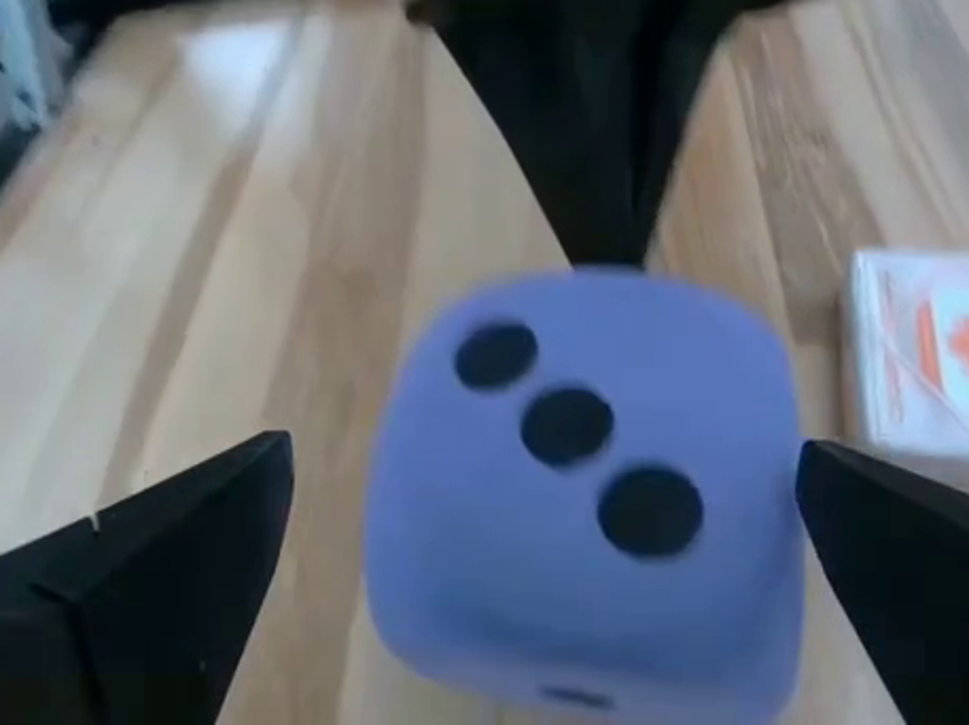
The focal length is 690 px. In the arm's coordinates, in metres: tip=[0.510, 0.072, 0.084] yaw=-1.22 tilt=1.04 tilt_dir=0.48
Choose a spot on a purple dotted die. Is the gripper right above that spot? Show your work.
Purple dotted die: at (584, 533)
Where the gripper would land: (558, 492)
Gap right in the picture ≈ 0.004 m
Gap up in the picture ≈ -0.008 m
Picture right, in the arm's axes = (cos(yaw), sin(yaw)) = (cos(-1.22), sin(-1.22)) = (0.344, -0.939)
Picture up, in the arm's axes = (-sin(yaw), cos(yaw)) = (0.939, 0.344)
Move = gap right · picture right + gap up · picture up = 0.004 · (0.344, -0.939) + (-0.008) · (0.939, 0.344) = (-0.006, -0.007) m
Target = tip + move = (0.510, 0.072) + (-0.006, -0.007) = (0.504, 0.065) m
Length of the move = √((-0.006)² + (-0.007)²) = 0.009 m
Lined up (within 0.02 m)? 0.009 < 0.02, so yes
